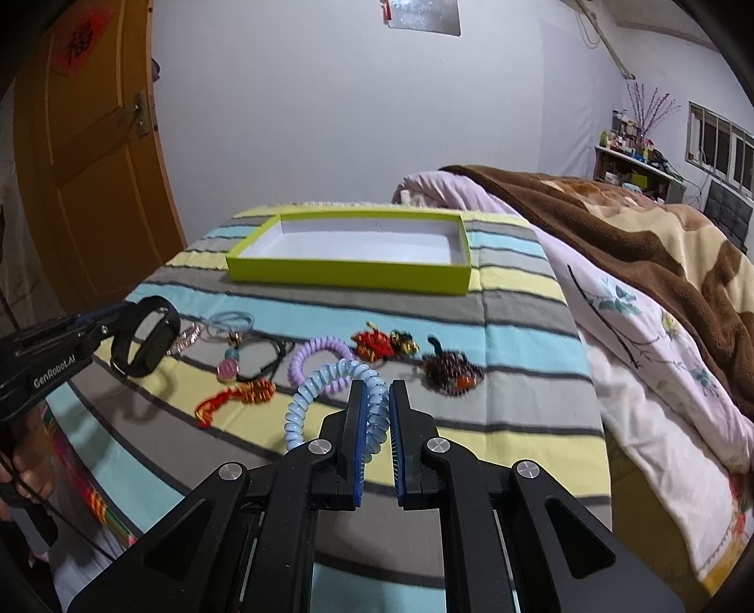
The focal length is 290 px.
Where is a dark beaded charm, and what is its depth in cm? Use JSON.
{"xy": [448, 371], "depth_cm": 19.6}
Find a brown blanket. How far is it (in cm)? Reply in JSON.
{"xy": [566, 209], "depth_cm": 53.5}
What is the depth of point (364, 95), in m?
1.06
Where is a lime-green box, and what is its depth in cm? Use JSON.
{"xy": [401, 250], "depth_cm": 36.2}
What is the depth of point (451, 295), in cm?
28.3
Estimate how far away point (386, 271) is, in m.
0.28
